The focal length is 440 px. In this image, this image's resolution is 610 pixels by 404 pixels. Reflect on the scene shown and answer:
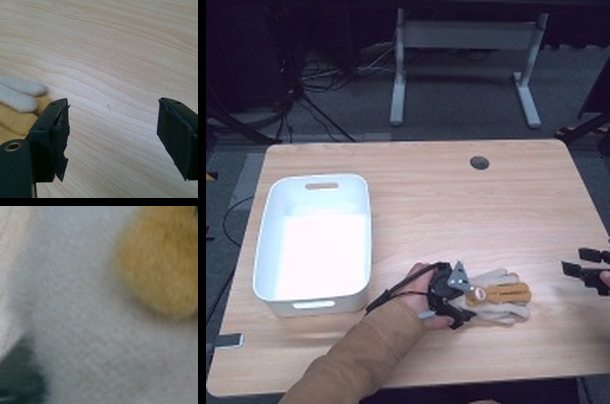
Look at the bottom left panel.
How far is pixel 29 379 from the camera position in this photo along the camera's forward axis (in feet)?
0.266

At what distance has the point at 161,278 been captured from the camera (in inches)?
2.96

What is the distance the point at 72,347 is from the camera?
0.078 metres

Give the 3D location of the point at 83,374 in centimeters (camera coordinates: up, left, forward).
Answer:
(-1.2, 0.3, 7.6)

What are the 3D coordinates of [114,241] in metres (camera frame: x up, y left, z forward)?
(0.011, -0.003, 0.082)

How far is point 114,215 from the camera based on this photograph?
0.085 m

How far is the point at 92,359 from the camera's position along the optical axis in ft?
0.249

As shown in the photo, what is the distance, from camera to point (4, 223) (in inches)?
5.39

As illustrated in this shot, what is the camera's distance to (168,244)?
0.076 m

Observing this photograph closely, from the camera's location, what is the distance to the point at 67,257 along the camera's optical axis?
0.281ft

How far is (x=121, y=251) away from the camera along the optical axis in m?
0.080
